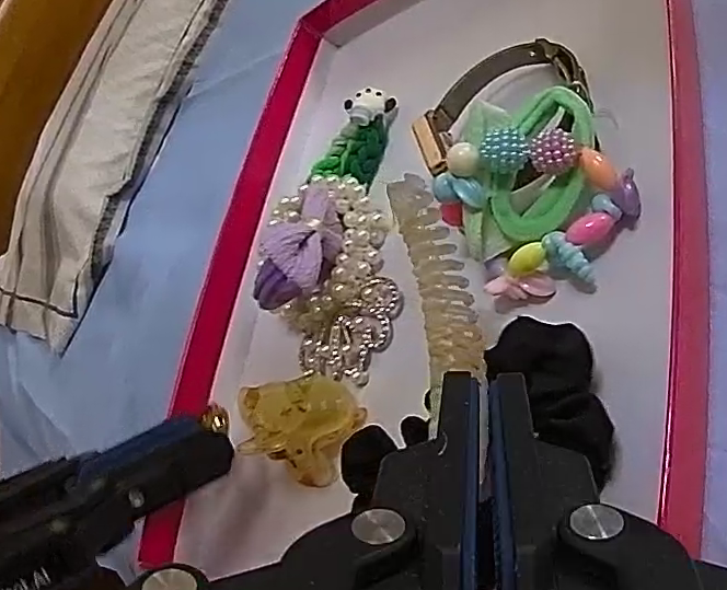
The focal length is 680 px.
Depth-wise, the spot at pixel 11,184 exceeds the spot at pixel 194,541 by 58.1 cm.
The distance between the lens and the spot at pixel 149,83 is 56.8 cm.
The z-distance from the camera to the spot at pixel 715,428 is 13.4 cm.
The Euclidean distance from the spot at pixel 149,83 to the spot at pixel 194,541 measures 43.0 cm.
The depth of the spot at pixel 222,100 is 47.7 cm.
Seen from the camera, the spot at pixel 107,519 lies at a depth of 18.7 cm.
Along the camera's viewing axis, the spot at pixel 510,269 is 18.5 cm out.
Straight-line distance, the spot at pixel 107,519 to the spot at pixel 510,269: 14.1 cm.
